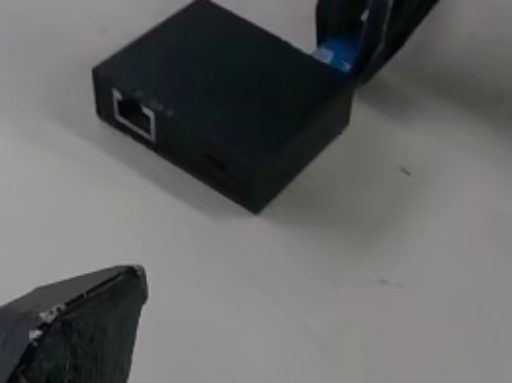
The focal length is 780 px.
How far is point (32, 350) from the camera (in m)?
0.069
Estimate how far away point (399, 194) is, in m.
0.204
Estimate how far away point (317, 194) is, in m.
0.200
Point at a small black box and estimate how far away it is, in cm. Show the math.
Location: (231, 102)
Edges: (136, 42), (316, 153)
Apparent size = √((316 - 136)² + (153 - 42)²) = 211 px
Physical size ≈ 5.7 cm
Depth = focal length × physical size / apparent size = 780 × 5.7 / 211 = 21.1 cm
